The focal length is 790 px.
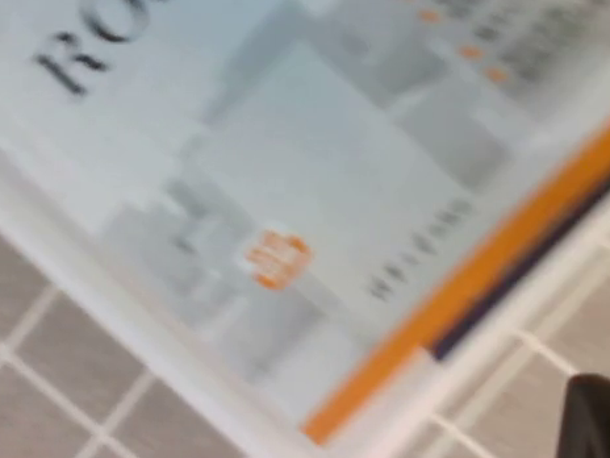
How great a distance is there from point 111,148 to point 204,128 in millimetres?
25

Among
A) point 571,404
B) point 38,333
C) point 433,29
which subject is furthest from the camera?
point 38,333

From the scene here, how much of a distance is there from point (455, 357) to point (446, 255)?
0.165ft

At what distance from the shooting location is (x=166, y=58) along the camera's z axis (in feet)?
0.65

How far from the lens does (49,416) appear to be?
28.7 centimetres

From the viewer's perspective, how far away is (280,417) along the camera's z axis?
0.20 metres

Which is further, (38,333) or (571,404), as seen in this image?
(38,333)

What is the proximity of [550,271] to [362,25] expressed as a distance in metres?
0.09

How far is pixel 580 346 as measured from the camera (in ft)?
0.88

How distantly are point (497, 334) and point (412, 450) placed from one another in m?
0.07

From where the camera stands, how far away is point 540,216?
0.617 ft

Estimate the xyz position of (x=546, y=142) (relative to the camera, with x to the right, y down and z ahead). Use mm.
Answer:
(56, -20, 187)

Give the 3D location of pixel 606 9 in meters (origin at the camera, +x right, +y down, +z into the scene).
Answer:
(0.068, -0.050, 0.182)

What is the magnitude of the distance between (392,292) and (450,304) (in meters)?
0.01

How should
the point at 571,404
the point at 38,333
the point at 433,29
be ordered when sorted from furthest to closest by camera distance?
the point at 38,333
the point at 433,29
the point at 571,404

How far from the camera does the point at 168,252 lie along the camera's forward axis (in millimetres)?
201

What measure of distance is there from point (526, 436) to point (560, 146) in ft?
0.42

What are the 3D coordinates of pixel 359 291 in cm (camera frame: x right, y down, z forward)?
(1.3, 1.5, 19.5)

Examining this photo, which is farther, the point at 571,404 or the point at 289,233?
the point at 289,233

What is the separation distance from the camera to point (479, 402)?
0.28 metres

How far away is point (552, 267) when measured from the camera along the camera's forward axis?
22.7cm

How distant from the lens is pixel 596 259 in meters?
0.27
